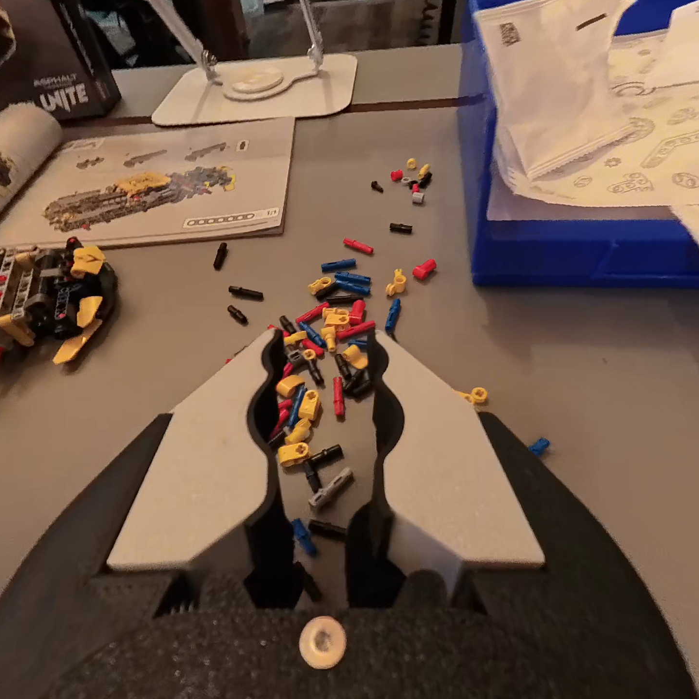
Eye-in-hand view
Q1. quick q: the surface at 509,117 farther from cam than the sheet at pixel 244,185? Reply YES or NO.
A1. NO

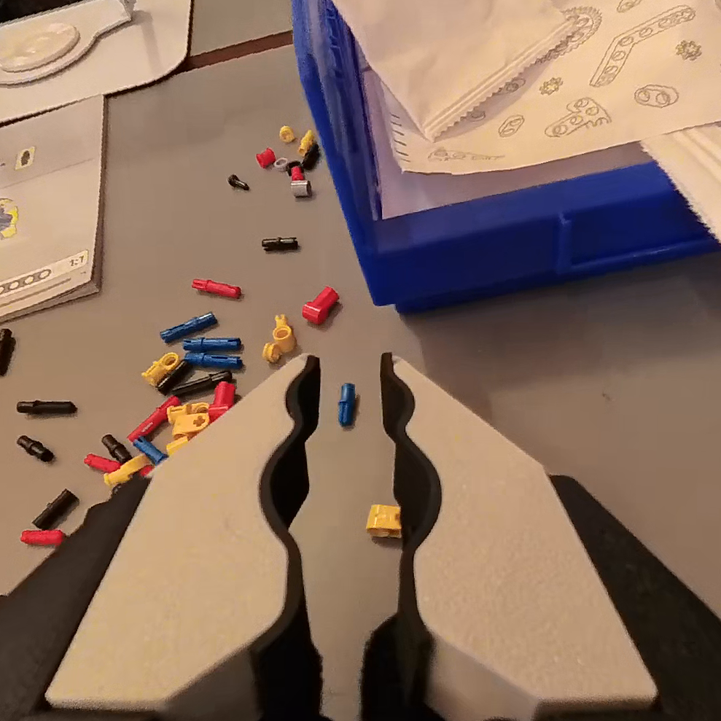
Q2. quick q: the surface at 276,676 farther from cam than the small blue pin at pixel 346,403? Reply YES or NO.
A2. NO

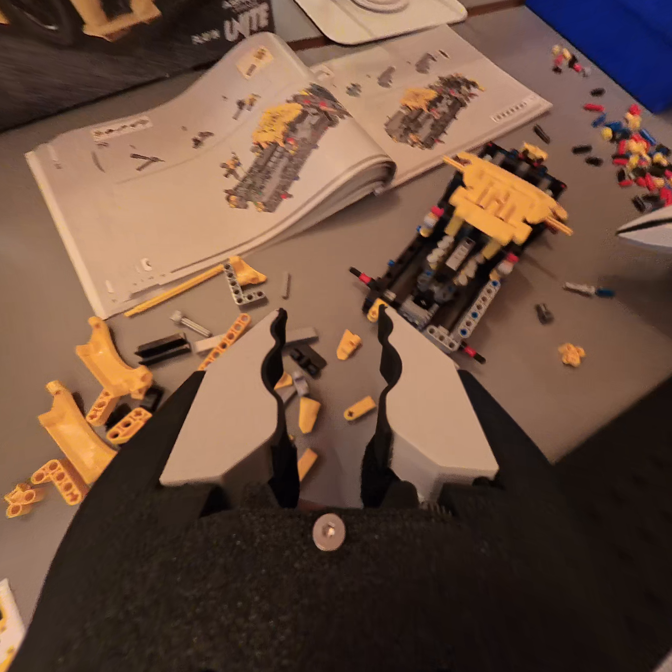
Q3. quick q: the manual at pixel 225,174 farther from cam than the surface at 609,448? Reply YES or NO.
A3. YES

